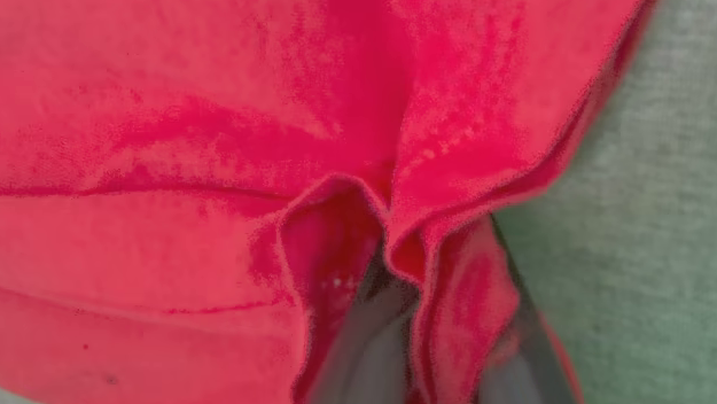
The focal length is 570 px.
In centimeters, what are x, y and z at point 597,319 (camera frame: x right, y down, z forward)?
(3.8, 1.9, 8.5)

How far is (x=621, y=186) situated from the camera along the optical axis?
0.078m

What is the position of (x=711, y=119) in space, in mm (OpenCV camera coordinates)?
(48, -11, 70)

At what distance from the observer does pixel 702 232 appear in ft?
0.243

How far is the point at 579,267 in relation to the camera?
8.4 centimetres

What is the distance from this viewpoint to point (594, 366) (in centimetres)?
8.7

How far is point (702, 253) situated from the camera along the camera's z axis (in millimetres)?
75

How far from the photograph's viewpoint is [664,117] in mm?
73

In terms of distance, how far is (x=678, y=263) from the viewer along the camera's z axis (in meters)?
0.077

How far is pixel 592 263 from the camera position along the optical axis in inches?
3.28

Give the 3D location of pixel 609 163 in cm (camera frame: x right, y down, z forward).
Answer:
(3.7, -0.6, 7.8)

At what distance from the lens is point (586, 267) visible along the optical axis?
0.275 ft
